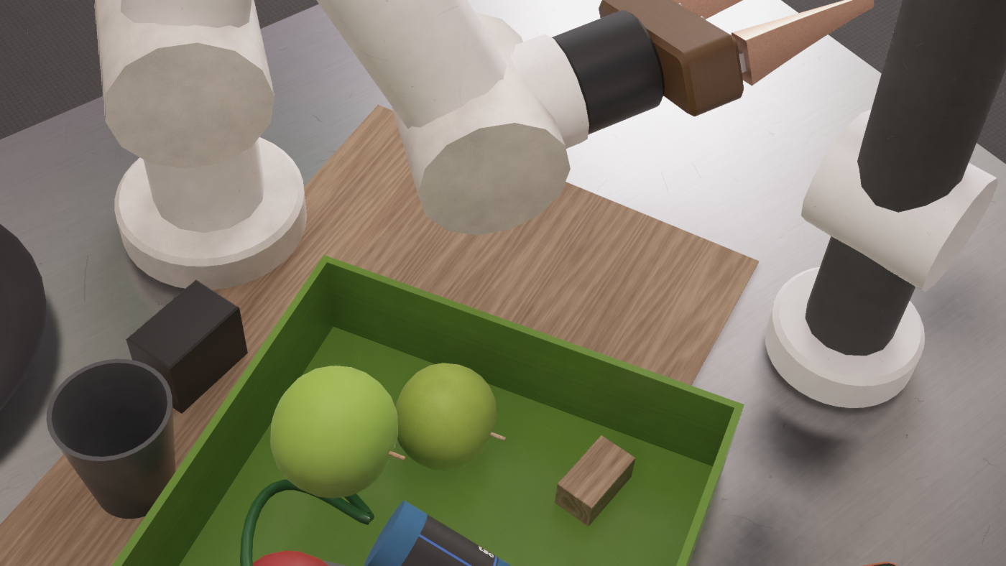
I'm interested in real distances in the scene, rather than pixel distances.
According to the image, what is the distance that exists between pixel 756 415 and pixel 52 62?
1.70 m

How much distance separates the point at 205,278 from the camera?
0.95 meters

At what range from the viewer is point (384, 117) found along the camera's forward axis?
1.09 metres

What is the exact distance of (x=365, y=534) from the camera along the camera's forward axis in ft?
2.74

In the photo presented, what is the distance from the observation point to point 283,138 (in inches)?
42.06

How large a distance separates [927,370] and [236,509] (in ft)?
1.64

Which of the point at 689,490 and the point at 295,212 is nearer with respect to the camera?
the point at 689,490

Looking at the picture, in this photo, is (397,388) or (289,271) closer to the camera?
(397,388)

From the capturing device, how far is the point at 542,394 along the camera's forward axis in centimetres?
89.7

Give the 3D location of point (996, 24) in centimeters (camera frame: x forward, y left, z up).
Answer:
(65.6, -25.0, 13.1)

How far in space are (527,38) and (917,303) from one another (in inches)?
16.36

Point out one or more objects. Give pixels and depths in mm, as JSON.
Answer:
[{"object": "cup", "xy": [113, 426], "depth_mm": 845}]

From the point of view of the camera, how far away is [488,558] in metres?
0.72

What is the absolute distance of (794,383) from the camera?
3.023 ft

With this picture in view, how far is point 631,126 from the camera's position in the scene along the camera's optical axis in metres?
1.09

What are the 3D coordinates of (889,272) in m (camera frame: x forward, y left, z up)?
(0.836, -0.249, 0.007)

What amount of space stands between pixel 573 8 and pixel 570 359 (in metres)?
0.45
